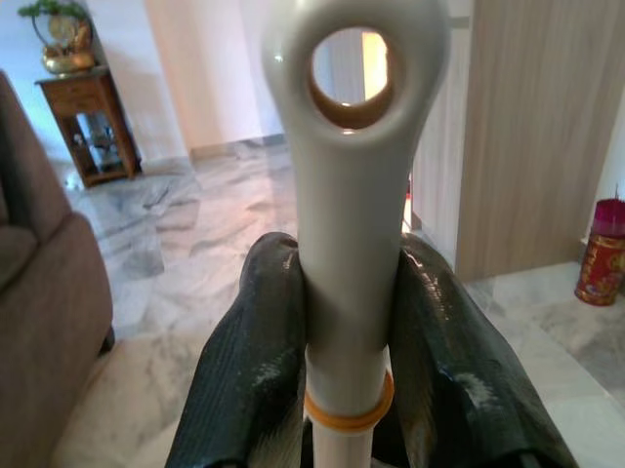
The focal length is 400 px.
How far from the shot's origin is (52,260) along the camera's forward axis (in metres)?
0.887

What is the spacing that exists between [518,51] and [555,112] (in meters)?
0.204

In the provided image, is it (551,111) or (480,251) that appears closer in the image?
(551,111)

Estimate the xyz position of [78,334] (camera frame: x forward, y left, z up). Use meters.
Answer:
(0.944, 0.567, -0.249)

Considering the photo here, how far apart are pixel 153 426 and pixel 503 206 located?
109.2 centimetres

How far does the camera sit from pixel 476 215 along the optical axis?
45.07 inches

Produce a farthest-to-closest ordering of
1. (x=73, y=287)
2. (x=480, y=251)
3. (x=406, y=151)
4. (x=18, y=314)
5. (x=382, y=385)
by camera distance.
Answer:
(x=480, y=251), (x=73, y=287), (x=18, y=314), (x=382, y=385), (x=406, y=151)

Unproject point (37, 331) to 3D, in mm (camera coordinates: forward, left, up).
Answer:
(824, 581, -209)

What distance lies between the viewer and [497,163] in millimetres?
1069

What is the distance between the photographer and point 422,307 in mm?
71

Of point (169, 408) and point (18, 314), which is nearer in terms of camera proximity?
point (18, 314)

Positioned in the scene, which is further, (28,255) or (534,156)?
(534,156)

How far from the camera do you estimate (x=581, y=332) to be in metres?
1.026

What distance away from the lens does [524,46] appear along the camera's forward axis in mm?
923

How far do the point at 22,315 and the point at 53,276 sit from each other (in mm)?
105

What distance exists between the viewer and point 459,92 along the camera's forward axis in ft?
3.361

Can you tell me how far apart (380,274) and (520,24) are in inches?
41.50

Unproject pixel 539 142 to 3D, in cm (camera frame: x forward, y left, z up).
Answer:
(105.5, -59.9, 23.7)

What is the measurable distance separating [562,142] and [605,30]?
26.9 cm

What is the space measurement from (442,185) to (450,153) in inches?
4.79

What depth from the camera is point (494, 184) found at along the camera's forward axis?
1102 mm

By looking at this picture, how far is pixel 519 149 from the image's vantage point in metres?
1.058

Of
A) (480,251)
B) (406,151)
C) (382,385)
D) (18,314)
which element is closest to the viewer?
(406,151)
